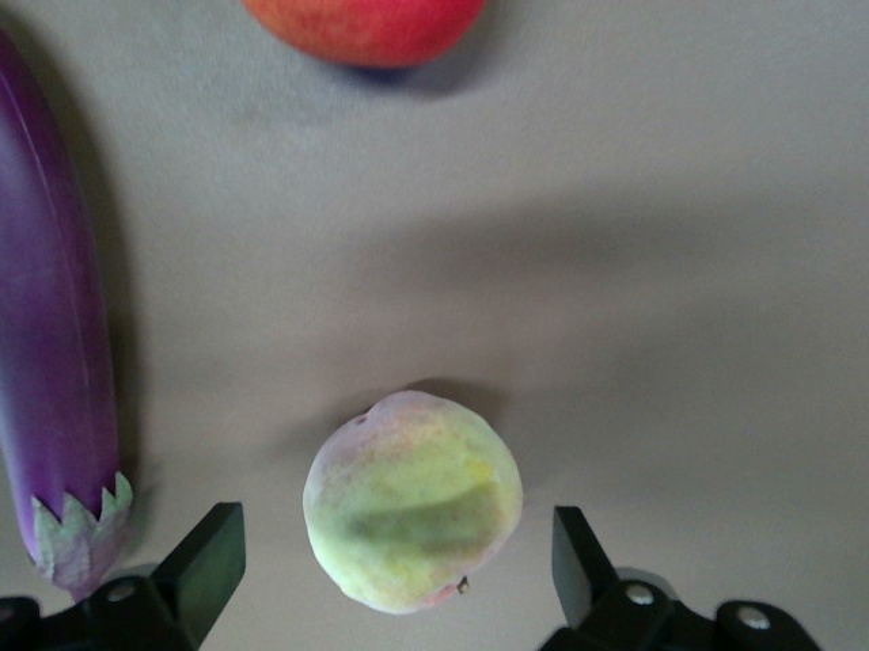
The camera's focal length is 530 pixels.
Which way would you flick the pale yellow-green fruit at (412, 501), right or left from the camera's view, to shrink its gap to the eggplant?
Left
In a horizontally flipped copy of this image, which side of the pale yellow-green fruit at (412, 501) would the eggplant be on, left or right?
Right
